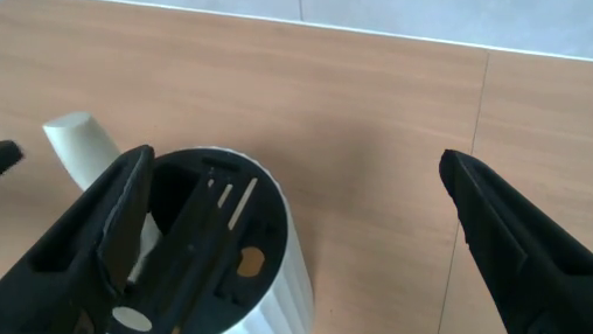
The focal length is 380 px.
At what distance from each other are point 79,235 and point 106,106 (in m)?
0.672

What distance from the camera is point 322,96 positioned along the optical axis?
25.03 inches

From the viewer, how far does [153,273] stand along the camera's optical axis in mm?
248

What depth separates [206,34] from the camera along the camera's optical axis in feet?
2.519

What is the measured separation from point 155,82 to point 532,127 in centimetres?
62.7

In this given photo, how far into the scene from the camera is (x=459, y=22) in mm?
609

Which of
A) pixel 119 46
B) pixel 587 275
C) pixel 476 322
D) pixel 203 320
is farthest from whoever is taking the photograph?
pixel 119 46

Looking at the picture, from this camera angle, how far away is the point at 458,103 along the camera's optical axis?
1.954ft

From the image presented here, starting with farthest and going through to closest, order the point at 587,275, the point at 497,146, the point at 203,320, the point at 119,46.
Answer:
1. the point at 119,46
2. the point at 497,146
3. the point at 203,320
4. the point at 587,275

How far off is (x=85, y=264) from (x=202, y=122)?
1.858 ft

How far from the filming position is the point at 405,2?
61.3 centimetres

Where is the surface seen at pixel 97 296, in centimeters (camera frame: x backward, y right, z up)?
(-8.4, -4.6, -3.0)

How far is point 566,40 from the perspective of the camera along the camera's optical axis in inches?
22.84

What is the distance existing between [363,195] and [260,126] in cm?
20.2

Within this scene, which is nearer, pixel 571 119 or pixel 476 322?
pixel 476 322

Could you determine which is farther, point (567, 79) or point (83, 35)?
point (83, 35)

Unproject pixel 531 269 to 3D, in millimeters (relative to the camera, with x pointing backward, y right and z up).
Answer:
(-90, 53, -23)

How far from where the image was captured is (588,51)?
0.583m

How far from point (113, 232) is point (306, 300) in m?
0.289

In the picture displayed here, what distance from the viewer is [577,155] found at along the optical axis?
1.736ft

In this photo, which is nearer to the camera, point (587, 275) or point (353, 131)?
point (587, 275)

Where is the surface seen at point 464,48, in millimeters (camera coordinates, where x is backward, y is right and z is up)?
(-644, 273, 194)

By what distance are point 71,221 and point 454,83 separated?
2.034ft
